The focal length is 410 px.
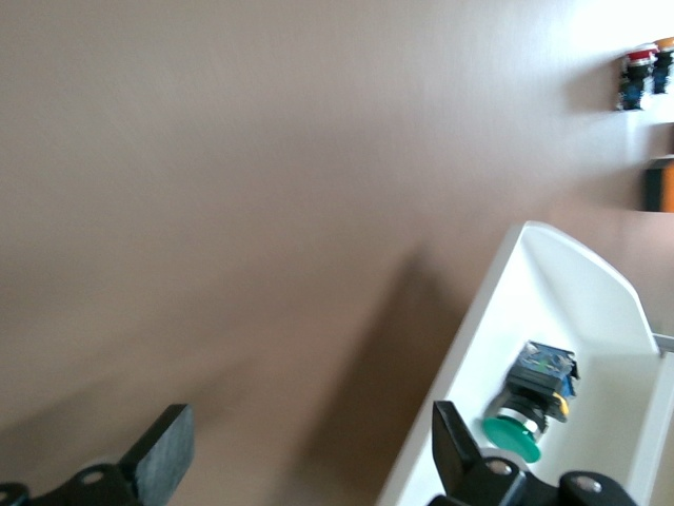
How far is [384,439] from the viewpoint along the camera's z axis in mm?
344

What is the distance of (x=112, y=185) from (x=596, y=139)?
23.30 inches

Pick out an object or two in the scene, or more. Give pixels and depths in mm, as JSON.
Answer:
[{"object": "drawer", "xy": [569, 306], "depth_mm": 355}, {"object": "button", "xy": [532, 399], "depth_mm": 302}]

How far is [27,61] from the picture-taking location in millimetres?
174

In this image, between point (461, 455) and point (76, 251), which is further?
point (76, 251)

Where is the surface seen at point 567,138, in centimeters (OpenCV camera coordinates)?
(27.6, -14.5, 49.3)

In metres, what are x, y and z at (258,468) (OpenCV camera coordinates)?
(-0.054, 0.140, 0.269)

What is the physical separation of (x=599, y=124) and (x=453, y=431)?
580 millimetres

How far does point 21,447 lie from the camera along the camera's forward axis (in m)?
0.187

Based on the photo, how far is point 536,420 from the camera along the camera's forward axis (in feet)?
0.961

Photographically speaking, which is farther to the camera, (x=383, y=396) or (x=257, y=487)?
(x=383, y=396)

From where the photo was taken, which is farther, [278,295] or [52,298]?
[278,295]

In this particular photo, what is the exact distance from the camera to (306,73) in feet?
0.851

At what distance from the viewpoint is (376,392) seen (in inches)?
13.05

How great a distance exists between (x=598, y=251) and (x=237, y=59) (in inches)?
22.78

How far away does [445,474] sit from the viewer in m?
0.129

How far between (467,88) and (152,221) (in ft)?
0.954

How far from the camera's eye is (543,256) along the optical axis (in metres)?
0.319
